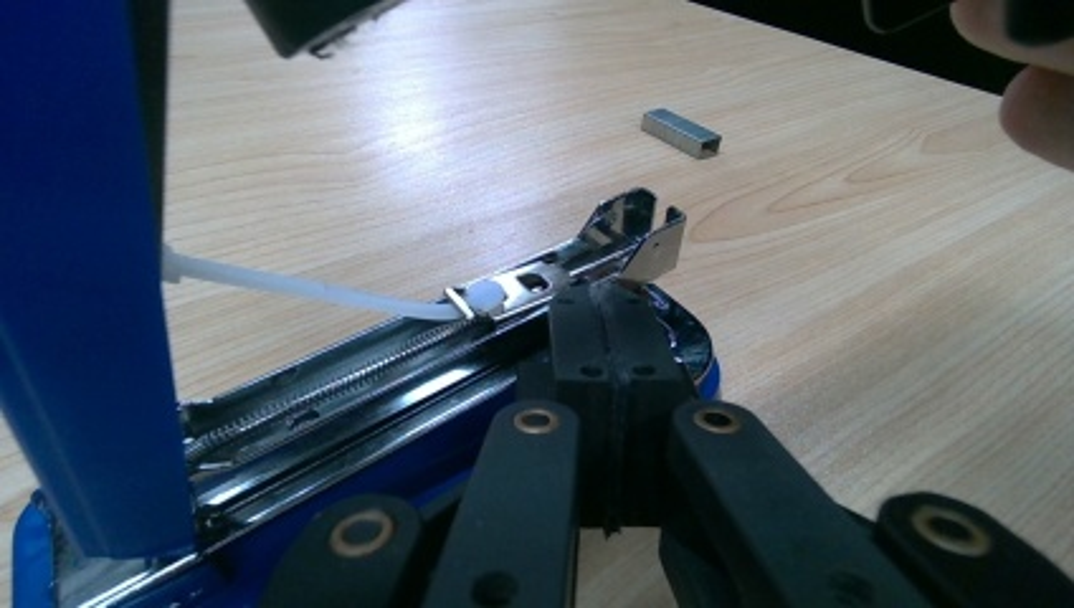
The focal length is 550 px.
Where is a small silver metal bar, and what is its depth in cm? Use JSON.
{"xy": [664, 125], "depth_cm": 24.1}
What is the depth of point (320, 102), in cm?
26.5
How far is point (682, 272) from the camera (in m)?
0.17
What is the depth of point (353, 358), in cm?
8.6
